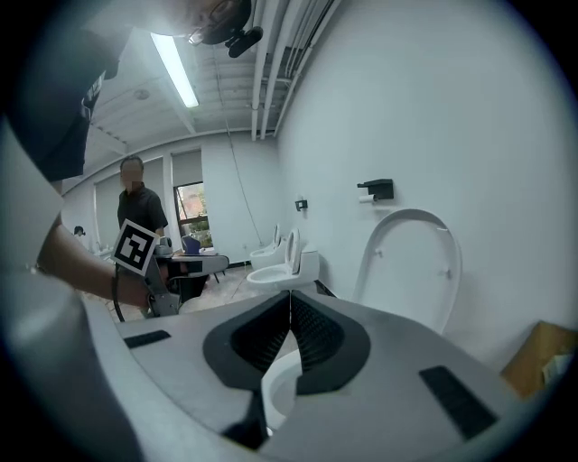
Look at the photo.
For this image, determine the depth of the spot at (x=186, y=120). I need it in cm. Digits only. 169
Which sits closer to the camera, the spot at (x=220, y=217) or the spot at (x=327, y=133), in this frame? spot at (x=327, y=133)
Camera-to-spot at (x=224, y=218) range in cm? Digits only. 254
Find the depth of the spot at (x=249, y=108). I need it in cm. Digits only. 204
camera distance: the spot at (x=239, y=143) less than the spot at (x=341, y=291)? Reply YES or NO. NO
